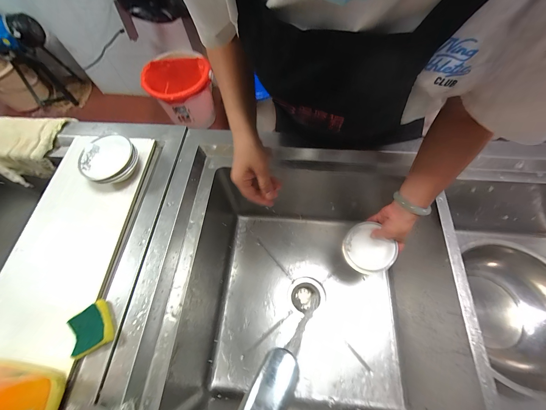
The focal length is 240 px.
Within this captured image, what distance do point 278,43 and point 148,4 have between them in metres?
1.142

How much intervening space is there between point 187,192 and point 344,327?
554 mm

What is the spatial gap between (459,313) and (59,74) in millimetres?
2510

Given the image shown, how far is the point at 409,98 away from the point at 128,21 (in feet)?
5.572

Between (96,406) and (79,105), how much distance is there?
2205 millimetres

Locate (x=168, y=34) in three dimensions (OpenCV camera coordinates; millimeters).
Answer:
(-623, -1018, 1411)

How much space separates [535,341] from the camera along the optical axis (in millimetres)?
593

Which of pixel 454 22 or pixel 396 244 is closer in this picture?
pixel 454 22

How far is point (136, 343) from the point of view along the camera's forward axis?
0.397 m

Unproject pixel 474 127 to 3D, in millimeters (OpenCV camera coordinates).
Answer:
(313, -120, 367)

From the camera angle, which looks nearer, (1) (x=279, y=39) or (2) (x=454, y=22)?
(2) (x=454, y=22)

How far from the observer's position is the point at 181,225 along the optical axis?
1.635 feet

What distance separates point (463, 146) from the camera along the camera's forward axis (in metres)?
0.379

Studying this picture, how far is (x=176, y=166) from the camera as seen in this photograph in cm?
55.3

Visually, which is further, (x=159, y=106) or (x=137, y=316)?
(x=159, y=106)

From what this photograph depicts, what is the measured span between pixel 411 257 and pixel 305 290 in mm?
321

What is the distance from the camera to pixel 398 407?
568 millimetres

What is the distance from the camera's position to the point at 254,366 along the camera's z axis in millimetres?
618

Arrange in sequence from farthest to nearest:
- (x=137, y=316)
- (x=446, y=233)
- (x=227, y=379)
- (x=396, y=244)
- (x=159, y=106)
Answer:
1. (x=159, y=106)
2. (x=227, y=379)
3. (x=396, y=244)
4. (x=446, y=233)
5. (x=137, y=316)

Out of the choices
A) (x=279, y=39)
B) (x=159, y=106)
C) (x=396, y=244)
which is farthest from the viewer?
(x=159, y=106)

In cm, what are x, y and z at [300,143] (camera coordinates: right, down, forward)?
(7.3, -16.3, 63.0)

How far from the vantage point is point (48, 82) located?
1.807m

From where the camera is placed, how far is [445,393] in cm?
44.9
